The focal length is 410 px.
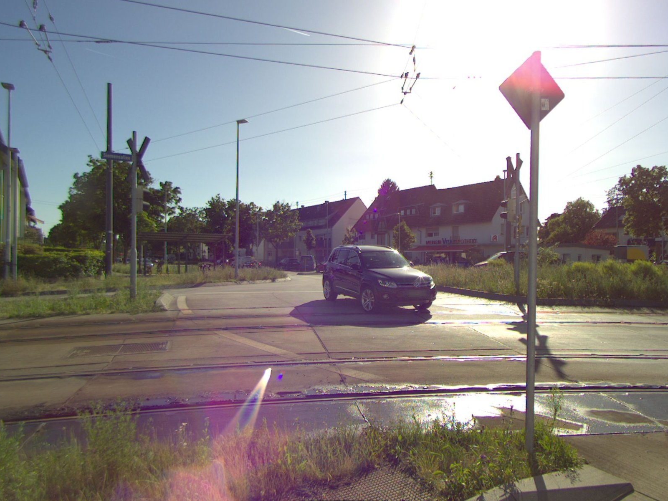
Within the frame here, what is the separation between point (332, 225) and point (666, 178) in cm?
4606

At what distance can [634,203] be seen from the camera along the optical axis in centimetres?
4179

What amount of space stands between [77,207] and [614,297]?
186 feet

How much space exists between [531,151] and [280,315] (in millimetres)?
7296

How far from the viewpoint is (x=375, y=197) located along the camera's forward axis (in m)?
68.3

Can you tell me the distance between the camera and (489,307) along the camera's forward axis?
35.4 feet

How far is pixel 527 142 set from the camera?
3009 mm

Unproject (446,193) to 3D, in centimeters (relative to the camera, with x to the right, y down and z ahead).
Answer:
(1506, -726, 5445)

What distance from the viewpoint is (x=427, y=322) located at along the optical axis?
8865 millimetres

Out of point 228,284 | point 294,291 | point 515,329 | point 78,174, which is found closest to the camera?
point 515,329

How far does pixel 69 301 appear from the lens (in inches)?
445

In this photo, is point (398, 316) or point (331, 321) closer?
point (331, 321)

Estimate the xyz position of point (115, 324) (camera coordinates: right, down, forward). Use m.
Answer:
(-4.31, 1.41, 8.25)

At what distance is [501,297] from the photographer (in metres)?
12.5

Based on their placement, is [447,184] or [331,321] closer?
[331,321]

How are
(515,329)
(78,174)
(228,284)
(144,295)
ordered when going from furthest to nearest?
1. (78,174)
2. (228,284)
3. (144,295)
4. (515,329)

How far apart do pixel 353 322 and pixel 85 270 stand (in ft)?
63.3

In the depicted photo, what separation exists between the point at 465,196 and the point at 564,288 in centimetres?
4016

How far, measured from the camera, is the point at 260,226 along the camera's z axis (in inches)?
2593

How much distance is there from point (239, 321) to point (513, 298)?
8.32 metres

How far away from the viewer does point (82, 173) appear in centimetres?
4205

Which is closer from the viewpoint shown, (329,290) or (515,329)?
(515,329)

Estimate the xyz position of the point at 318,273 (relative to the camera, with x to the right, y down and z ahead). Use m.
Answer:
(-0.48, 0.72, 13.39)
